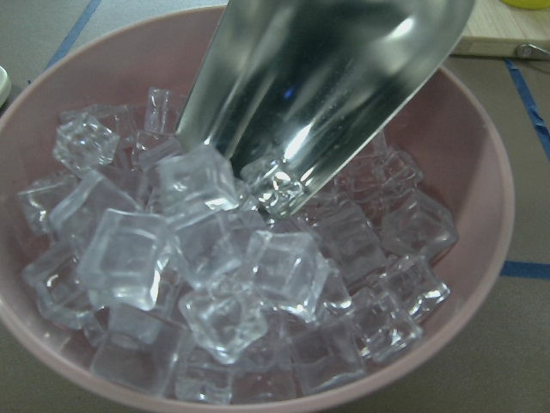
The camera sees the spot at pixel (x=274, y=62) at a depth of 14.7 centimeters.
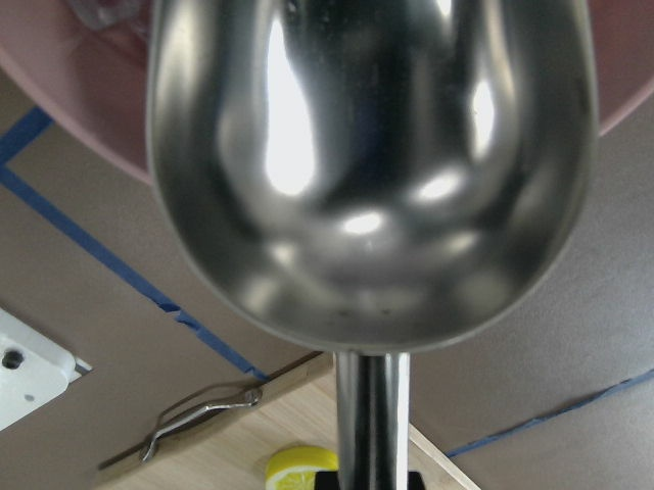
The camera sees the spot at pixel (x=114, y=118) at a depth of 13.9 centimeters.
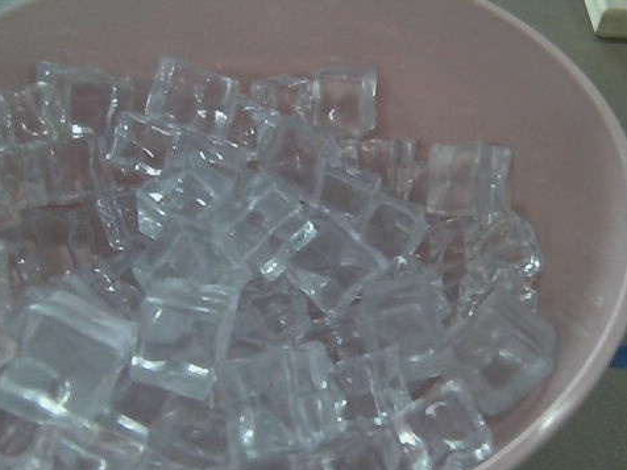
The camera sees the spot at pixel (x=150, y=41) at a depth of 22.6 centimeters.
